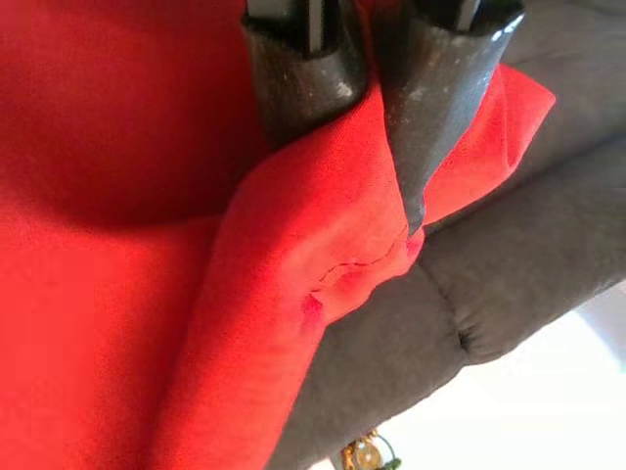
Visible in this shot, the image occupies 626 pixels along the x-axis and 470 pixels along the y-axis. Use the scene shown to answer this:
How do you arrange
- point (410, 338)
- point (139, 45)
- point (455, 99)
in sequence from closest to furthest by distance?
point (455, 99), point (139, 45), point (410, 338)

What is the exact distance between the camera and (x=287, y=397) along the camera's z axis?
64 millimetres

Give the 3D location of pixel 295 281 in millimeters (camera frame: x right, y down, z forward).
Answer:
(-3, 6, 57)

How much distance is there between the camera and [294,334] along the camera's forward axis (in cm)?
6.0

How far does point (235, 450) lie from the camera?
62mm

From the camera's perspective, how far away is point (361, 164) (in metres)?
0.054

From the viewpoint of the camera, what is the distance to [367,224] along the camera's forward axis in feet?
0.189

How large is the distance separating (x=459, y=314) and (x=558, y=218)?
0.229 metres

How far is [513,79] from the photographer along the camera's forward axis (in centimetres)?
10.2

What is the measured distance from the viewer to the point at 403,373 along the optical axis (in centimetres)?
56.9

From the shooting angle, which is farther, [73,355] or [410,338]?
[410,338]

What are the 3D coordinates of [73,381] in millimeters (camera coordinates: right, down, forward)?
(-42, 25, 67)

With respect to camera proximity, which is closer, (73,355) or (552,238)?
(73,355)

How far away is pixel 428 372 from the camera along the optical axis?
585mm

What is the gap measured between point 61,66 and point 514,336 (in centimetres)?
69.0

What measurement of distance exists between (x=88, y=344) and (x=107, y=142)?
3.7 centimetres

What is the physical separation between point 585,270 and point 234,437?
712 millimetres

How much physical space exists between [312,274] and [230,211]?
0.016m

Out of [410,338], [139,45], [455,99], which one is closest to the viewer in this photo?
[455,99]

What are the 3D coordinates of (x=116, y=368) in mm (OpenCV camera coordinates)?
(-35, 23, 67)

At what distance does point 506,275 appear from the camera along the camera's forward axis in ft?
1.984

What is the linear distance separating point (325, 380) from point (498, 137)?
509mm
